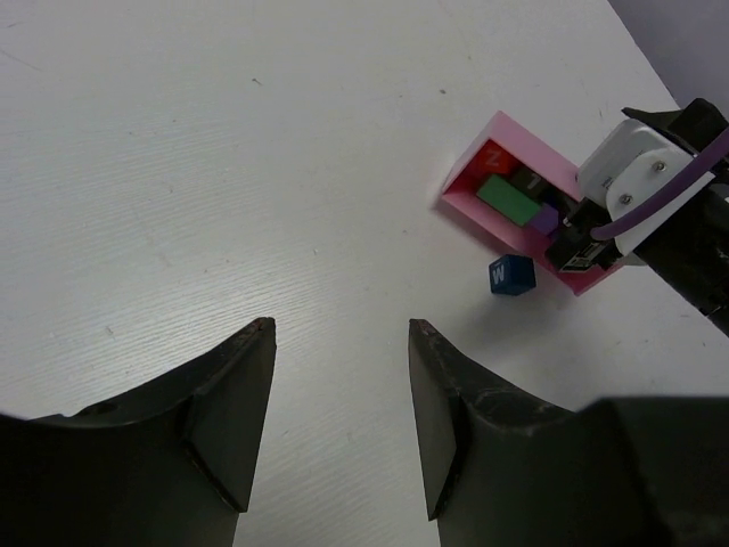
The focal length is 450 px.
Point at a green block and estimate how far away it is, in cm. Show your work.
Pixel: (497, 193)
Edge pixels: (485, 183), (532, 217)
Apparent size = sqrt((532 - 485)^2 + (217 - 183)^2) = 58 px
True size: about 5.8 cm
Depth = focal length * true size / apparent size = 450 * 5.8 / 58 = 45.0 cm
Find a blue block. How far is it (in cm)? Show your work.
Pixel: (513, 276)
Edge pixels: (489, 278), (535, 272)
Apparent size = sqrt((535 - 489)^2 + (278 - 272)^2) = 46 px
True size: about 4.1 cm
Depth = focal length * true size / apparent size = 450 * 4.1 / 46 = 40.1 cm
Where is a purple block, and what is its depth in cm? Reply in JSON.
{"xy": [545, 222], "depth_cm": 44.2}
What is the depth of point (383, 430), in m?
0.352
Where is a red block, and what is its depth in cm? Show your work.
Pixel: (492, 158)
Edge pixels: (484, 176), (504, 151)
Apparent size = sqrt((504 - 484)^2 + (176 - 151)^2) = 32 px
True size: about 3.0 cm
Depth = focal length * true size / apparent size = 450 * 3.0 / 32 = 42.2 cm
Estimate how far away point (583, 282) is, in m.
0.430
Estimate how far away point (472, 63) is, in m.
0.526
